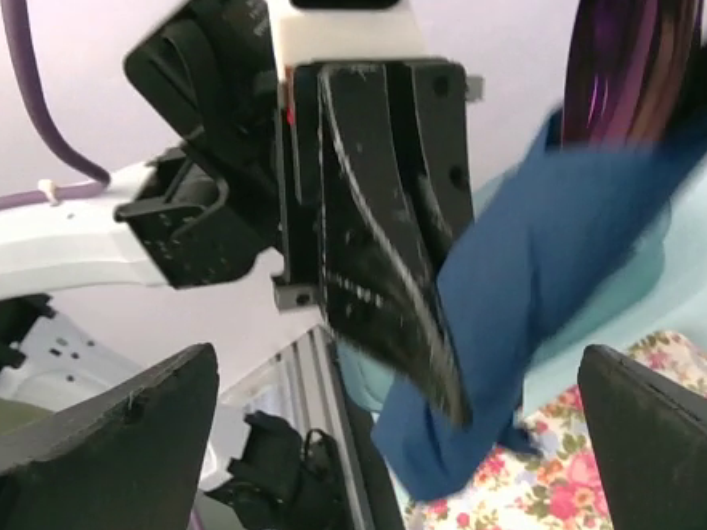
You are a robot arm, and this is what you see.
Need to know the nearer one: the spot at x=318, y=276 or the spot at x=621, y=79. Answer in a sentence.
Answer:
It looks like the spot at x=621, y=79 is nearer.
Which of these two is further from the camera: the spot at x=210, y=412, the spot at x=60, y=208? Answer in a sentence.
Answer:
The spot at x=60, y=208 lies farther out.
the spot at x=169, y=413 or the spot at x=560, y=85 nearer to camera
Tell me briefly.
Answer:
The spot at x=169, y=413, by the look of it.
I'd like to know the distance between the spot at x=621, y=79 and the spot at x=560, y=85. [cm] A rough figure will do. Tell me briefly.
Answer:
73 cm
